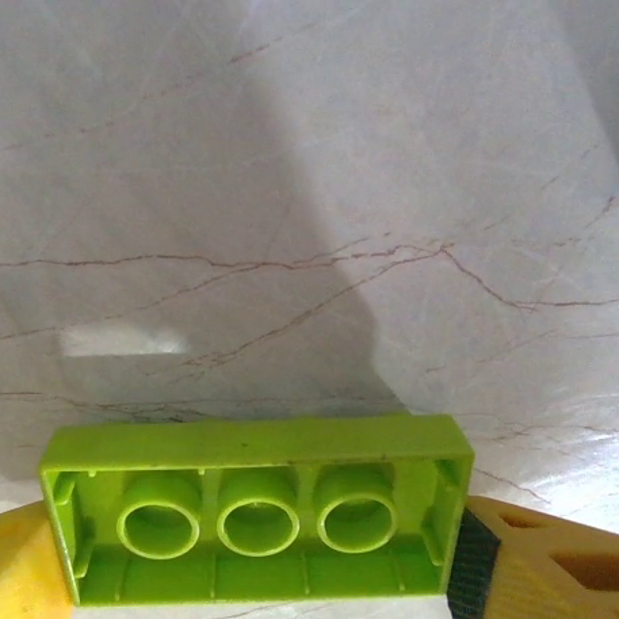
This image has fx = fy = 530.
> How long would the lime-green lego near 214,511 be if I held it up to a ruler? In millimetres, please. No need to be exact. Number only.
63
